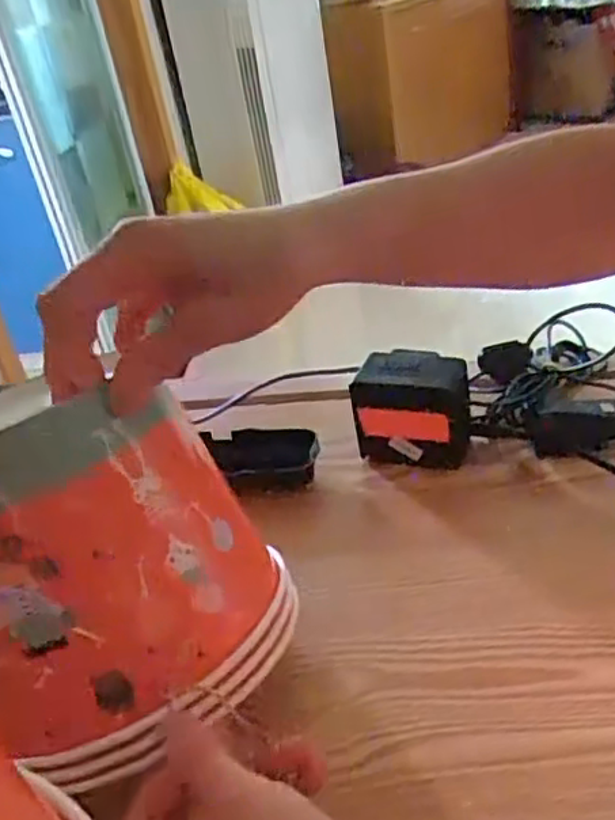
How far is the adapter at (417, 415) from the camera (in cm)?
56.0
